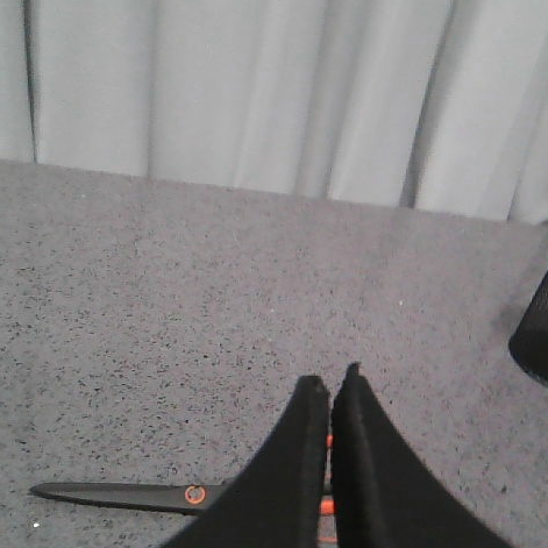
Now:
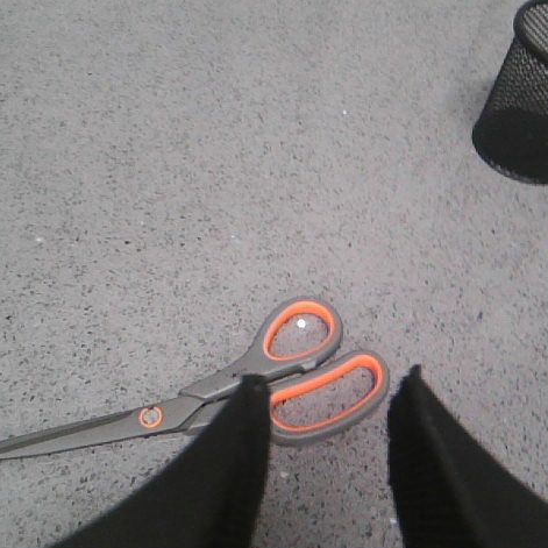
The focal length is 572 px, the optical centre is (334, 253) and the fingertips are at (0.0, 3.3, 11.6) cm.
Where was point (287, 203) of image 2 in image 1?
[343, 357]
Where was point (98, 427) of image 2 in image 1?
[148, 492]
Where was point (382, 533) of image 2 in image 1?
out of view
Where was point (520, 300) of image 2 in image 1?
[543, 486]
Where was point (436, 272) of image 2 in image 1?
[467, 443]
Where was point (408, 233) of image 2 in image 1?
[445, 405]
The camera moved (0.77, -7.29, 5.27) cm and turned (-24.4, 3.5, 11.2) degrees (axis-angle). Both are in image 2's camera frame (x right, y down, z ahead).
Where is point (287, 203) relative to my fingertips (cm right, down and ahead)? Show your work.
Match in image 1: (343, 357)
Lens distortion: small
With the camera's turn undone = (343, 357) rotated by (24.4, -3.5, -11.2) degrees = (304, 111)
Parallax in y = 111 - 203 = -92 px
Pixels from centre = 111 - 253 = -142 px
Depth = (focal length · move down - pixels from centre · move ahead) / parallax = (572 · (-7.29) - (-142) · 5.27) / (-92) = (-4169.88 - (-748.34)) / (-92) = -3421.54 / (-92) = 37.2 cm
Right of the camera = (x - centre x) · depth / focal length = (287 - 334) · 37.2 / 572 = -3.1 cm
Down from the camera = (y - centre y) · depth / focal length = (203 - 253) · 37.2 / 572 = -3.3 cm
Offset = (right, down, depth) - fingertips = (-3.1, -3.3, 37.2) - (0.0, 3.3, 11.6) = (-3.1, -6.6, 25.6) cm
Is that point where the fingertips would close? no
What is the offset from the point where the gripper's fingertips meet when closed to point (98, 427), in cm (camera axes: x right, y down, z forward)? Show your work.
Match in image 1: (148, 492)
Lens distortion: small
With the camera's turn undone = (148, 492) rotated by (24.4, -3.5, -11.2) degrees = (151, 271)
Parallax in y = 271 - 427 = -156 px
Pixels from centre = 271 - 253 = 18 px
Depth = (focal length · move down - pixels from centre · move ahead) / parallax = (572 · (-7.29) - 18 · 5.27) / (-156) = (-4169.88 - 94.86) / (-156) = -4264.74 / (-156) = 27.3 cm
Right of the camera = (x - centre x) · depth / focal length = (98 - 334) · 27.3 / 572 = -11.3 cm
Down from the camera = (y - centre y) · depth / focal length = (427 - 253) · 27.3 / 572 = 8.3 cm
Offset = (right, down, depth) - fingertips = (-11.3, 8.3, 27.3) - (0.0, 3.3, 11.6) = (-11.3, 5.0, 15.7) cm
Is that point where the fingertips would close? no
